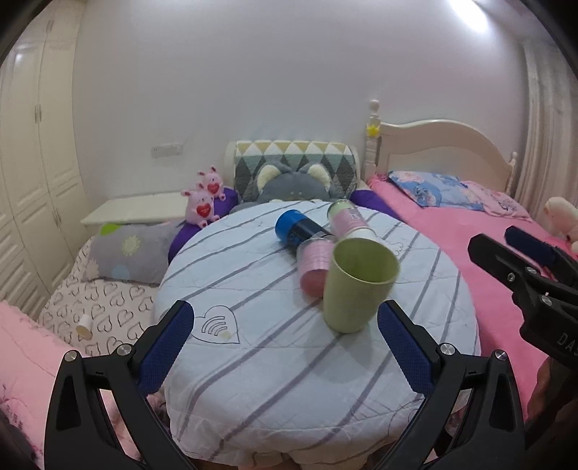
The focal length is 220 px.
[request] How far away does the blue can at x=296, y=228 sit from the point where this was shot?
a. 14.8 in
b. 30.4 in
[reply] a
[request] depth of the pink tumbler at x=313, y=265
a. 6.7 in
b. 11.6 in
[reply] b
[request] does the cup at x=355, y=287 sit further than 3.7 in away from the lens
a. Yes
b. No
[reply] a
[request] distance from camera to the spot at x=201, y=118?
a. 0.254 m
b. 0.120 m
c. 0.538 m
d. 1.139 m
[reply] d
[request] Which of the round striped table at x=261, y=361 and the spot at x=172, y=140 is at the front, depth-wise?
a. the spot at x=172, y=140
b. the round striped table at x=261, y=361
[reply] b
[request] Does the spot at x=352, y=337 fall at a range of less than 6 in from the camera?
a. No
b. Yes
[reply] a
